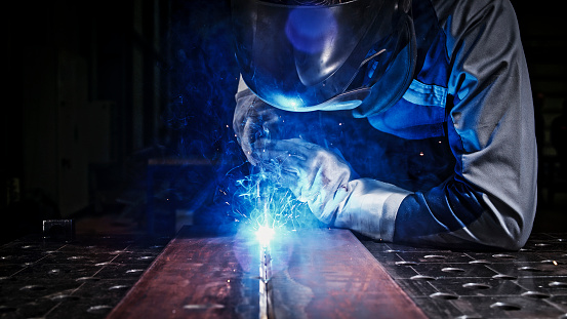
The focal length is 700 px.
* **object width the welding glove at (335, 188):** 11.2 cm.
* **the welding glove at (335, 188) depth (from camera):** 128.8 cm.
